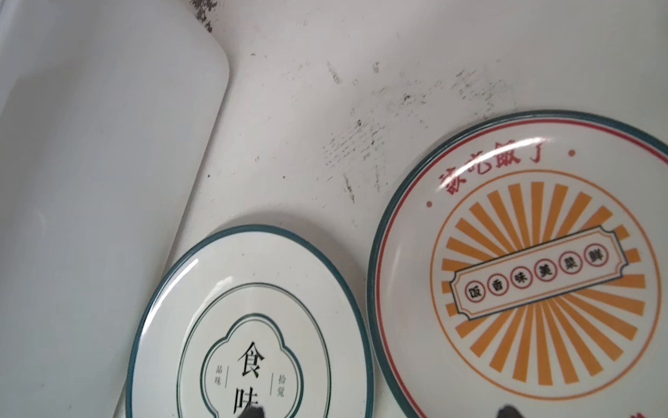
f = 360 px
Q: Estimate the distance between the camera and the surface at (661, 205). [cm] Tell me briefly.
A: Around 16.3 cm.
Q: Depth estimate for the surface at (426, 118), please. [cm] Tell me briefly.
A: Depth: 23.2 cm.
Q: Which one is more in the foreground, the surface at (215, 397) or the surface at (518, 307)? Tell me briefly.
A: The closer one is the surface at (518, 307).
Q: depth from camera for the surface at (379, 301)
[cm] Tell me briefly.
A: Approximately 20.6 cm.
Q: Which one's further back, the surface at (520, 159) or the surface at (386, 111)? Tell me briefly.
A: The farther one is the surface at (386, 111).
Q: Tell me the distance between the surface at (215, 397) and the surface at (386, 111). [cm] Tell me briefly.
A: Close to 21.6 cm.
Q: What distance separates the surface at (661, 205) from the surface at (379, 301), in cm? Tell me briefly.
A: approx 15.4 cm
